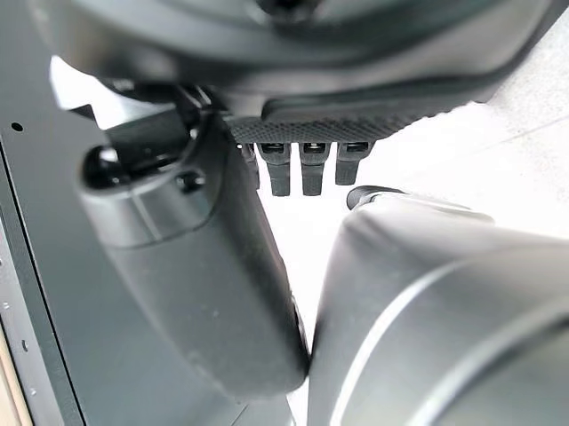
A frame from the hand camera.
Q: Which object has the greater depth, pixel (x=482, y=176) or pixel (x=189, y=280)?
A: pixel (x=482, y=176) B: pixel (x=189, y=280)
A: A
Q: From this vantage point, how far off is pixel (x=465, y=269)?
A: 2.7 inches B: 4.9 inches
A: A
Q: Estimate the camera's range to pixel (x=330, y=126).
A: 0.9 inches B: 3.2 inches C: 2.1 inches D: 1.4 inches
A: B
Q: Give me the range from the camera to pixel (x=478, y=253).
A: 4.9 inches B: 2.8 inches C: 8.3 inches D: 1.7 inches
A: B
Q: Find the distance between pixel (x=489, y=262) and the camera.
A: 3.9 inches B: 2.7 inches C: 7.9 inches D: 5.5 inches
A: B
